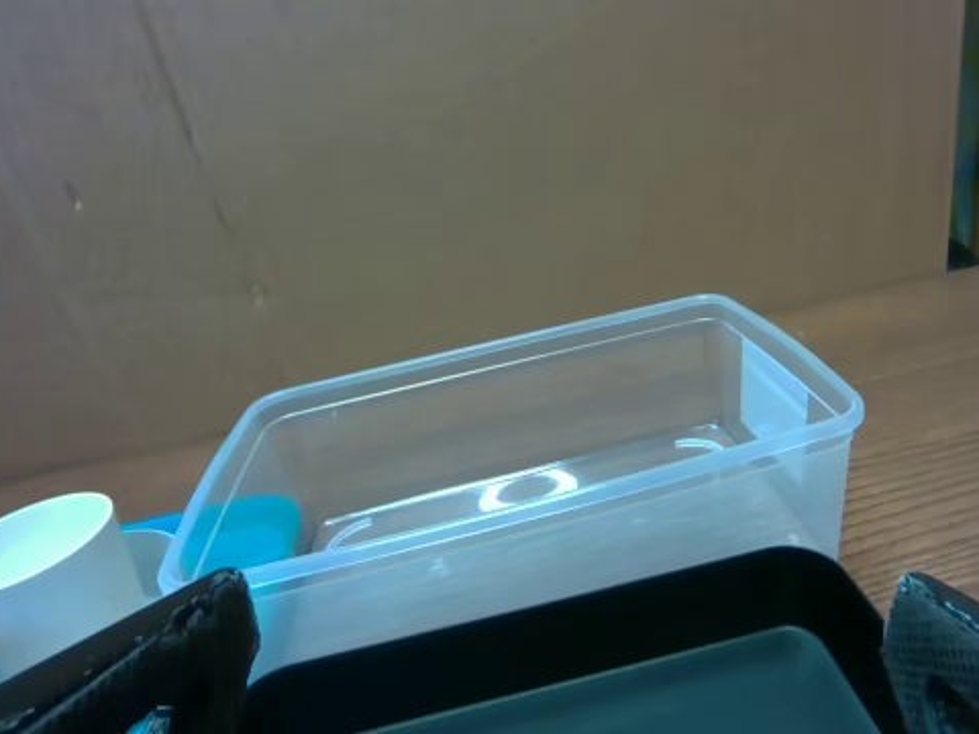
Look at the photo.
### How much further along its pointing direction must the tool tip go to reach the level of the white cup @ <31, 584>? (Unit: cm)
15.1 cm

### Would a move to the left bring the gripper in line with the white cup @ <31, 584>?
yes

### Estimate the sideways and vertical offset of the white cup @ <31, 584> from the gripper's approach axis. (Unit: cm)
left: 23.9 cm; down: 13.9 cm

